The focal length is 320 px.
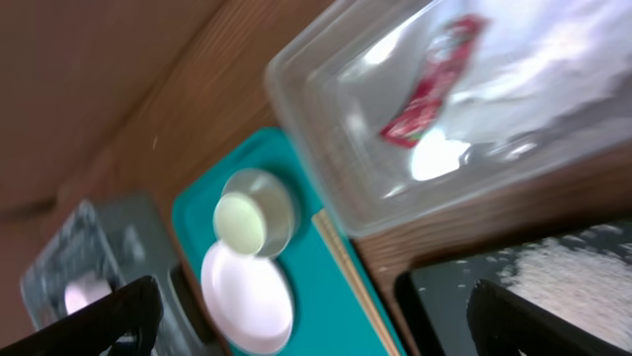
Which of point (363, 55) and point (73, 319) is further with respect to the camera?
point (363, 55)

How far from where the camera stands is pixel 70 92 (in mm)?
479

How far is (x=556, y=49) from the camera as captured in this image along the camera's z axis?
0.828 feet

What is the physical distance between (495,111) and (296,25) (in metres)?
0.252

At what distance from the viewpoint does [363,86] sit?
0.363 m

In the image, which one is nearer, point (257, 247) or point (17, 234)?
point (257, 247)

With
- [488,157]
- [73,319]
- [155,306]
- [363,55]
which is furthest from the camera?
[363,55]

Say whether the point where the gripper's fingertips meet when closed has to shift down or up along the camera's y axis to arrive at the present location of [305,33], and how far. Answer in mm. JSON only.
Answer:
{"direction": "up", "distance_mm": 160}

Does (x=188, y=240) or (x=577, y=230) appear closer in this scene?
(x=577, y=230)

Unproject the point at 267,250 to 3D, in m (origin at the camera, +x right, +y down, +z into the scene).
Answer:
(-0.055, 0.088, 0.381)

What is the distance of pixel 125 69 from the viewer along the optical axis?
492mm

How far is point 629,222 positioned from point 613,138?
7.1 centimetres

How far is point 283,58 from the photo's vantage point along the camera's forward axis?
0.298 m

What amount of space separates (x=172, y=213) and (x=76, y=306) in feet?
0.996

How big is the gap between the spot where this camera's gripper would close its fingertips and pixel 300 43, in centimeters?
24.6

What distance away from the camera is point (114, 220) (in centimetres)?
55.2

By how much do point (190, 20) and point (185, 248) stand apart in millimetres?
369

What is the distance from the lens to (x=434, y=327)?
0.367 metres

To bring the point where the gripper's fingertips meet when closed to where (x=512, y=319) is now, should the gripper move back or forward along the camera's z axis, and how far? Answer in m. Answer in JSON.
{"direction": "back", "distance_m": 0.021}

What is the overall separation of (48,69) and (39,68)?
0.033 ft

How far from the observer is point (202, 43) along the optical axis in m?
0.485

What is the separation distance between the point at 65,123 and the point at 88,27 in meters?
0.234

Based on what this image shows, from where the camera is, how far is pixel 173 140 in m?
0.556

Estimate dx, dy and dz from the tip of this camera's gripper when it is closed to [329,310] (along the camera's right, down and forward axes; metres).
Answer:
(0.022, 0.148, 0.343)

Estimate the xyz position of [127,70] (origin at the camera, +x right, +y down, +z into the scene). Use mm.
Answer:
(-288, -165, 495)

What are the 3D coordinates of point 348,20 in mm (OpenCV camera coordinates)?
(30, -136, 278)

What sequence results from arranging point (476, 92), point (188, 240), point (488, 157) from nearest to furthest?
point (476, 92)
point (488, 157)
point (188, 240)
